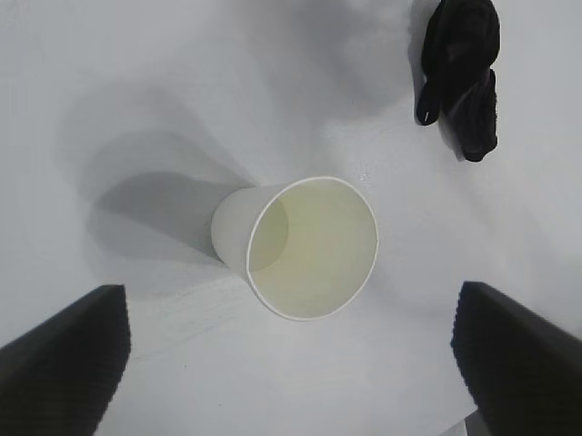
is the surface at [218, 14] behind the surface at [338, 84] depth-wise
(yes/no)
No.
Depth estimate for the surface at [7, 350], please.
Around 8.7 centimeters.
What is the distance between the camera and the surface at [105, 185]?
It's roughly 23.9 centimeters from the lens.
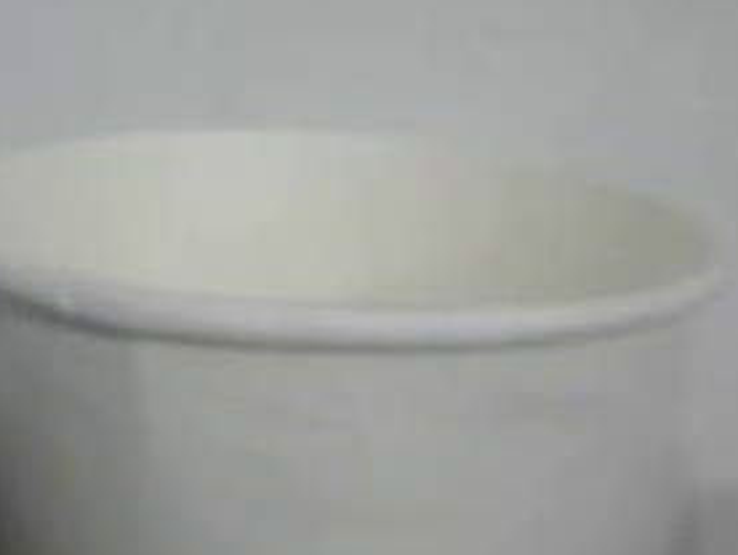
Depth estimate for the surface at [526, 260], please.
Around 14.7 centimeters.
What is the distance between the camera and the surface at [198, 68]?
It's roughly 14.8 centimeters from the lens.
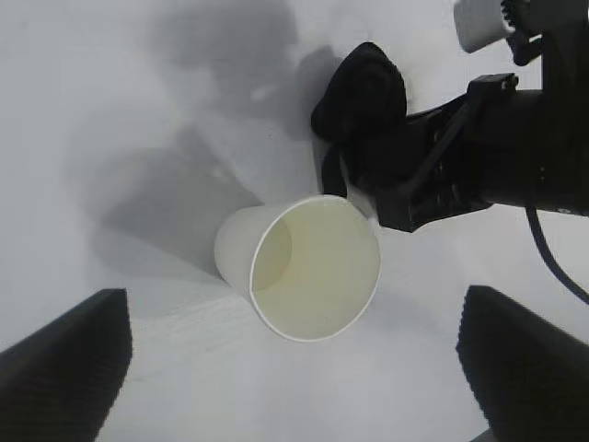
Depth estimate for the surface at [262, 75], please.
Around 28.2 centimeters.
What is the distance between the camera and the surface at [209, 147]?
It's roughly 26.7 centimeters from the lens.
